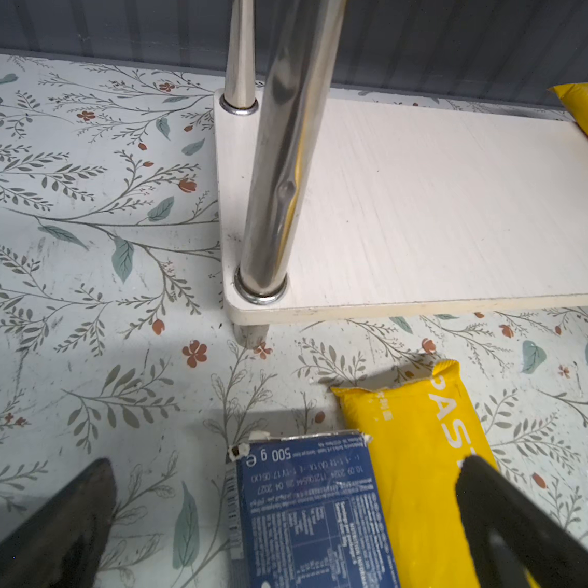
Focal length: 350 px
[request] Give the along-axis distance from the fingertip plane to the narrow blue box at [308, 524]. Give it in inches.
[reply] 1.4
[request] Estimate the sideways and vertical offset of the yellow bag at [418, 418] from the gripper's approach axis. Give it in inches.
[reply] 3.1 right; 2.9 down
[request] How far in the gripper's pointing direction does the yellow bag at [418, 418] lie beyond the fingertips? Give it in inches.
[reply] 3.4
